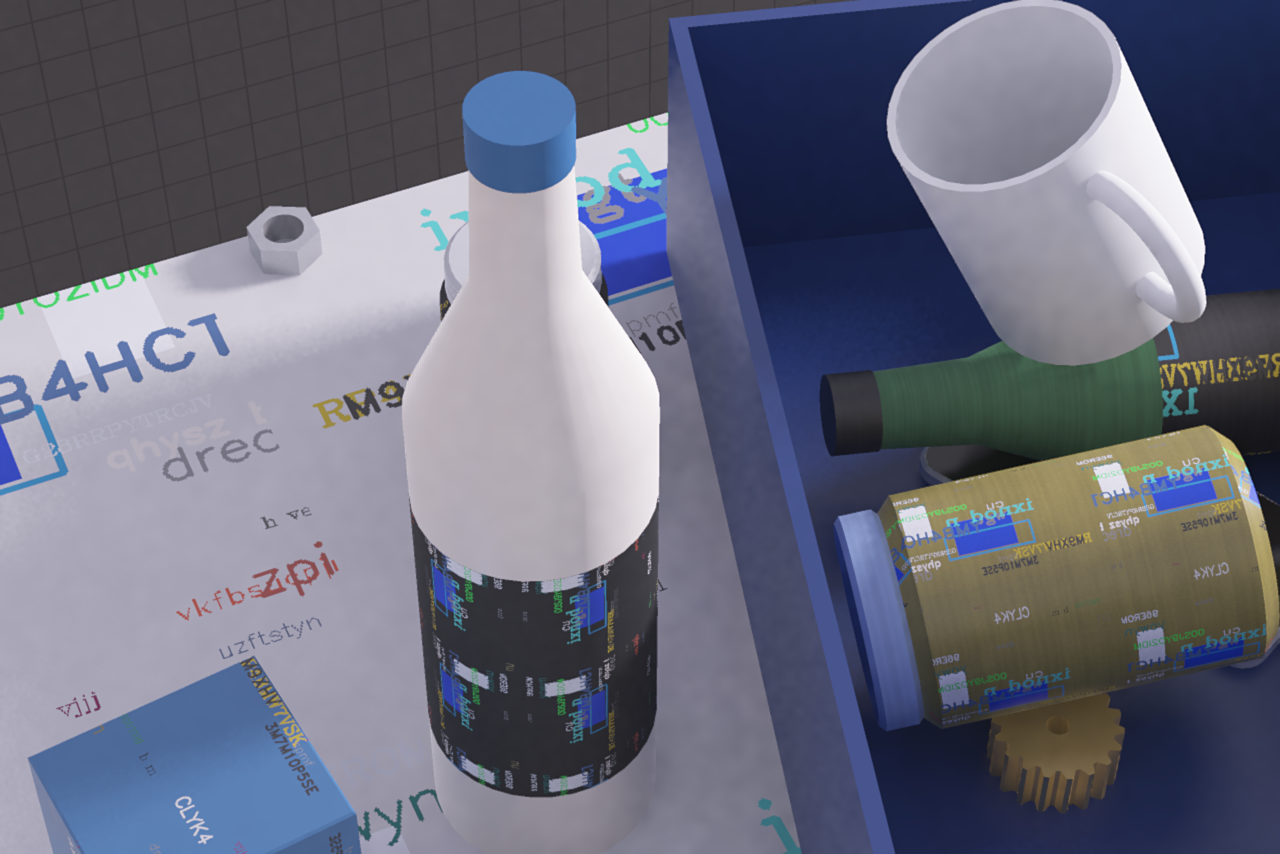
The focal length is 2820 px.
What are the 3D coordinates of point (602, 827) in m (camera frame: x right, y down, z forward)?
(-0.012, 0.133, 0.935)

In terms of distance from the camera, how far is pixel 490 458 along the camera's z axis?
80.1 cm

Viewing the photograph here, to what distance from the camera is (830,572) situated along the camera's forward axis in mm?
1025

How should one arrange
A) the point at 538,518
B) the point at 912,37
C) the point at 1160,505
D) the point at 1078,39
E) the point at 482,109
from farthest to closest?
the point at 912,37 > the point at 1078,39 > the point at 1160,505 > the point at 538,518 > the point at 482,109

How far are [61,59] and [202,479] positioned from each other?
0.999ft

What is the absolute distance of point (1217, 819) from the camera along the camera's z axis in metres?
0.95

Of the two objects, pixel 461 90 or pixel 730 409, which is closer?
pixel 730 409

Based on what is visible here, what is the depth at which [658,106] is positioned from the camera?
1.46 metres

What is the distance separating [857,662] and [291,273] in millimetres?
294

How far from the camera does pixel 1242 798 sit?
0.96 metres

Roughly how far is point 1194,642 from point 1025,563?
62 millimetres

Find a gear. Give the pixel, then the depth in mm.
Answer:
(1057, 752), 946 mm

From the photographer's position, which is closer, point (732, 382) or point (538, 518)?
point (538, 518)

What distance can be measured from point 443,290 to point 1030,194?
8.44 inches

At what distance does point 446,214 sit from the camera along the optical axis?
1.16 m

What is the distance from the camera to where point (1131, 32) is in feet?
3.56

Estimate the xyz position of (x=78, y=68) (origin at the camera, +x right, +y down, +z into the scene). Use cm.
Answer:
(-25.6, -16.4, 128.6)

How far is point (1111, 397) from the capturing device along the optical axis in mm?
1004

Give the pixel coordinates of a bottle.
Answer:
(1076, 400)
